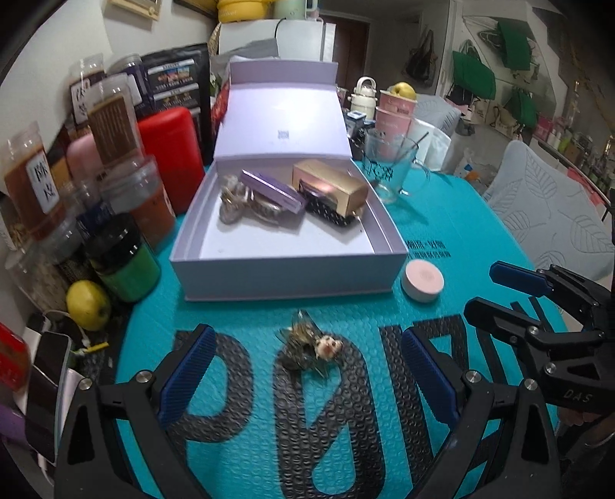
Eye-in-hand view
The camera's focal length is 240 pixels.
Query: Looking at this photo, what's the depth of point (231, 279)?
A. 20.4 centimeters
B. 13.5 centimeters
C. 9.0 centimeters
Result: A
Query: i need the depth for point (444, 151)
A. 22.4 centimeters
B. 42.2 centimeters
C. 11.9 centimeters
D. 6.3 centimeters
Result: B
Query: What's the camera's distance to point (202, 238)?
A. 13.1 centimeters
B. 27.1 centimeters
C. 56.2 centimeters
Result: B
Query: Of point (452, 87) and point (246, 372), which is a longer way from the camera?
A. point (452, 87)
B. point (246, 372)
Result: A
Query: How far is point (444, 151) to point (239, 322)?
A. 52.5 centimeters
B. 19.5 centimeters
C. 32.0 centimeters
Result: A
